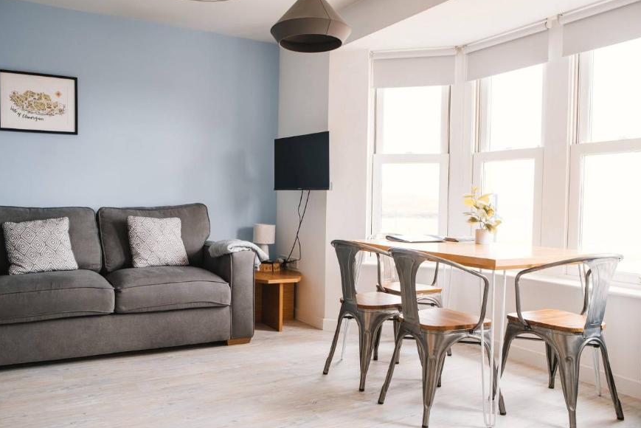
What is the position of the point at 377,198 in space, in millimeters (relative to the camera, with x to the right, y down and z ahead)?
(480, -128, 4459)

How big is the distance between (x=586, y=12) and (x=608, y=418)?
2.40m

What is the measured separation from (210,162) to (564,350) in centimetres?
330

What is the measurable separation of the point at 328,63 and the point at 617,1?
6.73 ft

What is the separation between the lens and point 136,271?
145 inches

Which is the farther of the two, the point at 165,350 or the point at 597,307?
the point at 165,350

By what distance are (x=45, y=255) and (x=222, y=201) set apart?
1651mm

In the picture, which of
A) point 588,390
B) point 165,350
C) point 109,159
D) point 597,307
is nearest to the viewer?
point 597,307

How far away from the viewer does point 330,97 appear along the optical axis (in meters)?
4.33

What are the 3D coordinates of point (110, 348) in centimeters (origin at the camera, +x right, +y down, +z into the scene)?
(-138, 88, 335)

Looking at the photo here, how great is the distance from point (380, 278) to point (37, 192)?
276 centimetres

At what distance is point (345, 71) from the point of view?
4.34 meters

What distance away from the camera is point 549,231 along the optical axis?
11.9ft

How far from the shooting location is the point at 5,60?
3915mm

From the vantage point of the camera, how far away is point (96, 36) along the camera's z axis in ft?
13.9

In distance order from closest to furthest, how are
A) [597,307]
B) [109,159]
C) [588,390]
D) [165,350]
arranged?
[597,307]
[588,390]
[165,350]
[109,159]

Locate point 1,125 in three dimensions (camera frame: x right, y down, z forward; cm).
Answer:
(-244, -68, 389)

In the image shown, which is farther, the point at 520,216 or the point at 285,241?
the point at 285,241

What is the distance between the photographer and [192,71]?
15.3 feet

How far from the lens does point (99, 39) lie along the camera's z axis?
4263 millimetres

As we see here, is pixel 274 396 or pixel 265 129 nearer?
pixel 274 396

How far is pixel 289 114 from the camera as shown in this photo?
4.88 meters

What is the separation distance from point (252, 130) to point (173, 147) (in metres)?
0.77
